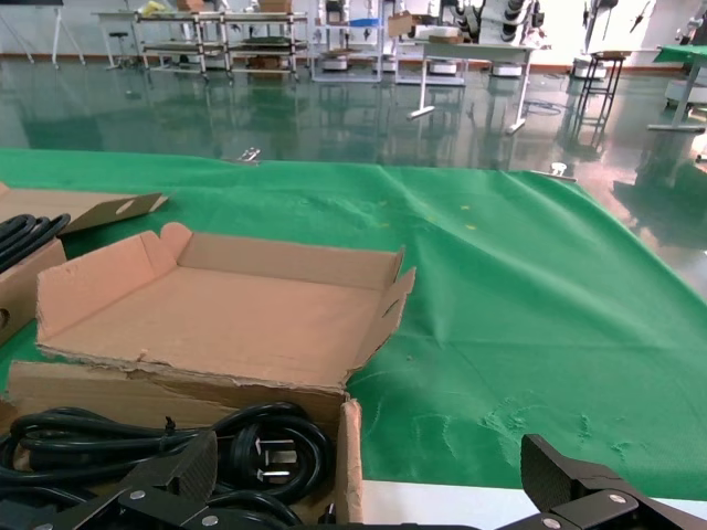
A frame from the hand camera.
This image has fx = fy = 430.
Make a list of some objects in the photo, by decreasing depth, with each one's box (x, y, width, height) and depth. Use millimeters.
- black stool: [579, 51, 52, 68], 3267 mm
- open cardboard box: [388, 11, 27, 27], 3044 mm
- white folding table: [408, 42, 127, 93], 2911 mm
- green tablecloth: [0, 150, 707, 349], 403 mm
- black power cable: [0, 214, 71, 60], 379 mm
- open cardboard box: [0, 182, 167, 162], 363 mm
- open cardboard box: [8, 223, 407, 299], 340 mm
- black power cable: [0, 402, 335, 125], 245 mm

